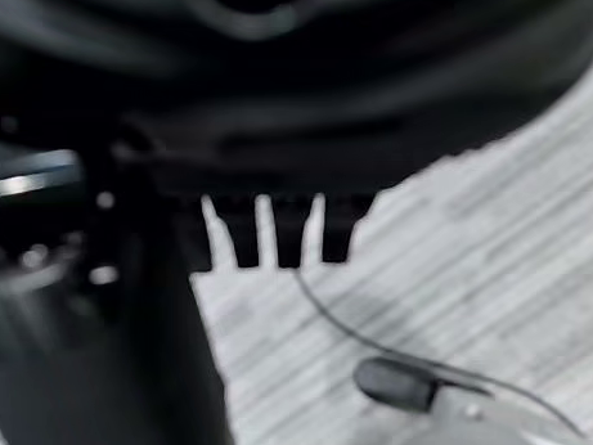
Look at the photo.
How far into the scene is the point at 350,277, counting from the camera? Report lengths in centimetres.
Around 66.2 cm.
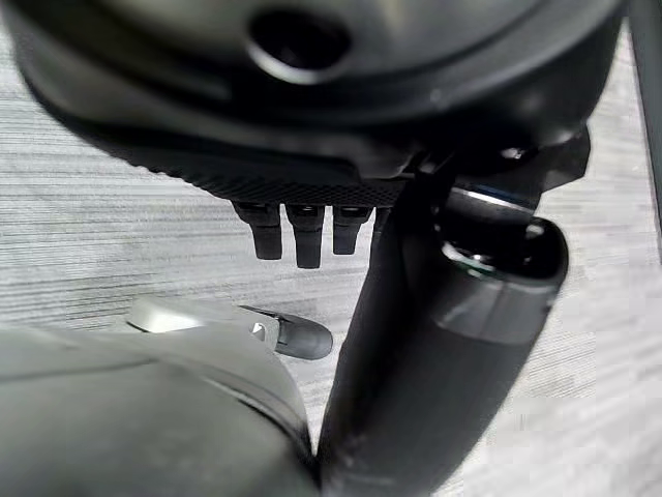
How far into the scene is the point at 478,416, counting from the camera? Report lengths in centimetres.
Around 6.1 cm.
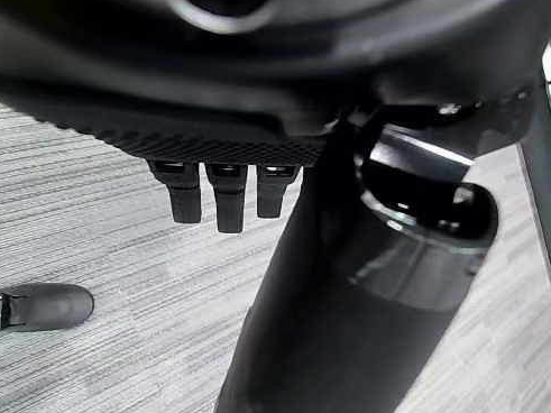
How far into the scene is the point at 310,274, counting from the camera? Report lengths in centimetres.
Around 6.2 cm.
